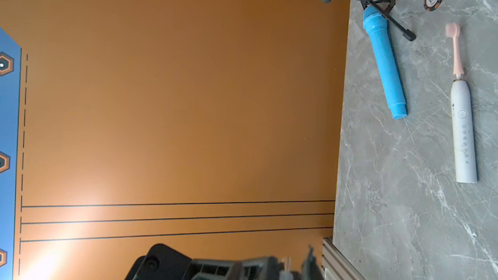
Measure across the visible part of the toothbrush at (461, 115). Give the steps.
Physical span ≈ 21.5 cm
Edge pixels: (455, 23), (467, 183)
Span in pixels = √((467 − 455)² + (183 − 23)²) = 160 px
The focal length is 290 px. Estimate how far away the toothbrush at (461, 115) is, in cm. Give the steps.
Distance from the camera = focal length × physical span ÷ span in pixels = 290 × 21.5 ÷ 160 = 39.0 cm
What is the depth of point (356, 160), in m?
0.695
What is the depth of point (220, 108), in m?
0.745
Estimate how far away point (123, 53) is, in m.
0.675
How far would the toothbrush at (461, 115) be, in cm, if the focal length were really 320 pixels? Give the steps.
Distance from the camera = focal length × physical span ÷ span in pixels = 320 × 21.5 ÷ 160 = 43.0 cm
